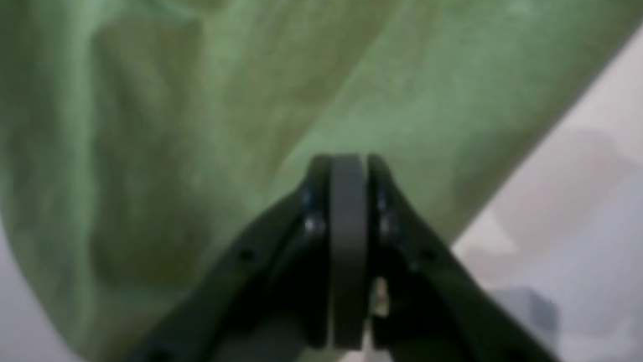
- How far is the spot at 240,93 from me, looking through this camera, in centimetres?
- approx. 20.7 cm
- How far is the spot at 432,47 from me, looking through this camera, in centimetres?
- approx. 17.9 cm
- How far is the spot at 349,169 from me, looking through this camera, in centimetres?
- approx. 10.8 cm
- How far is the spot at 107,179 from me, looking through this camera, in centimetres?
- approx. 22.0 cm
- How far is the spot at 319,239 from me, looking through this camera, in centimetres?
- approx. 9.7 cm
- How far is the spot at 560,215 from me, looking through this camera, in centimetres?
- approx. 15.7 cm
